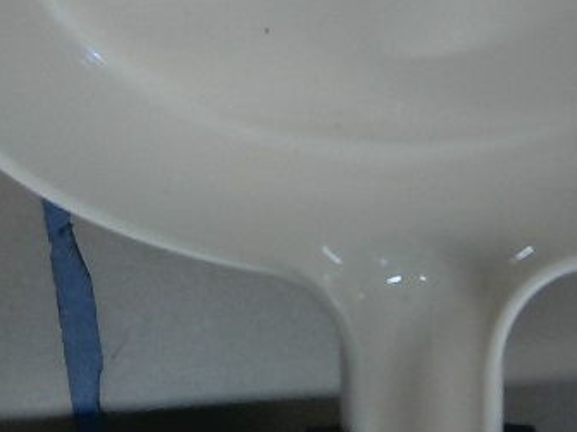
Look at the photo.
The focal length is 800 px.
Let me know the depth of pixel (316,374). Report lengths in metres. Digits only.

0.228

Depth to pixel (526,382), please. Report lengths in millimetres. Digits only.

225

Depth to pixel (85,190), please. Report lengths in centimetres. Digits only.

16.2

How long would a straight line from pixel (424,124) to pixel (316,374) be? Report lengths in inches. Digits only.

3.0

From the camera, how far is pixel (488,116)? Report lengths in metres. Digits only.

0.205

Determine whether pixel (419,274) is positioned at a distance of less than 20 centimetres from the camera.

yep

